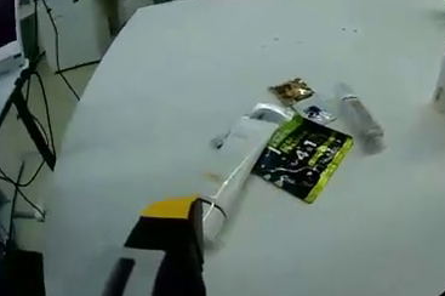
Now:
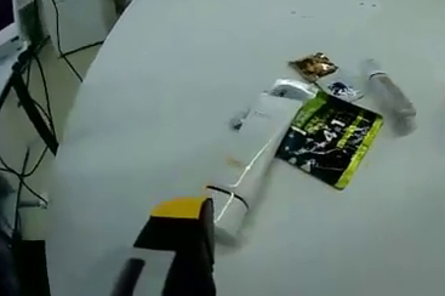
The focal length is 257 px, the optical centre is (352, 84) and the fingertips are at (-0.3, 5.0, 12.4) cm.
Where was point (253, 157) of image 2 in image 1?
[231, 173]
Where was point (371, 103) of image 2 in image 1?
[342, 125]
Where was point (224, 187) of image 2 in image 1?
[206, 198]
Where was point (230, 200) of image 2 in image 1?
[211, 209]
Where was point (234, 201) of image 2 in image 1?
[214, 211]
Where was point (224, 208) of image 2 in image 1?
[204, 215]
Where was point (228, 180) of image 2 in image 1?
[208, 192]
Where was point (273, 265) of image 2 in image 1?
[247, 267]
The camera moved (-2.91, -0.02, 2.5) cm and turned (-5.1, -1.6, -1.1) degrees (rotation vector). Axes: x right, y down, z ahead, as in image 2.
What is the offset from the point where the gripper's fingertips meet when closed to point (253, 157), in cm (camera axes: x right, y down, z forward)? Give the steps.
Match in image 1: (231, 173)
Lens distortion: too large to triangulate
Depth by eye ≈ 23.4 cm
Right of the camera ≈ -9.8 cm
Down from the camera ≈ 7.3 cm
Offset = (right, down, depth) − fingertips = (-9.8, 7.3, 23.4) − (-0.3, 5.0, 12.4) = (-9.5, 2.3, 11.0) cm
Between the fingers? no
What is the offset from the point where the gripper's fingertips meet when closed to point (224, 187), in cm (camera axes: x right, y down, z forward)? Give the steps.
Match in image 1: (206, 198)
Lens distortion: too large to triangulate
Depth by eye ≈ 19.2 cm
Right of the camera ≈ -11.2 cm
Down from the camera ≈ 9.0 cm
Offset = (right, down, depth) − fingertips = (-11.2, 9.0, 19.2) − (-0.3, 5.0, 12.4) = (-10.9, 4.0, 6.8) cm
Between the fingers? no
